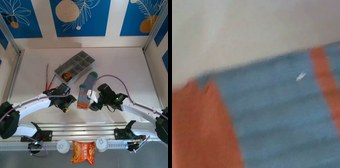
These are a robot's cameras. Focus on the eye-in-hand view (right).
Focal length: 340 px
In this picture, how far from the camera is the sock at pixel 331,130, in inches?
7.7 inches.
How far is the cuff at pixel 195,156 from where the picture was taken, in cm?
17.7 centimetres.
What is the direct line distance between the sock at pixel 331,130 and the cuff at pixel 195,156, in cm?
7.6 centimetres.
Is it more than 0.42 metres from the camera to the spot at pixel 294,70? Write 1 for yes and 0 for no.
0
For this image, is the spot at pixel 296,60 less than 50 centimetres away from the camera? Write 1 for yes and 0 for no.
1
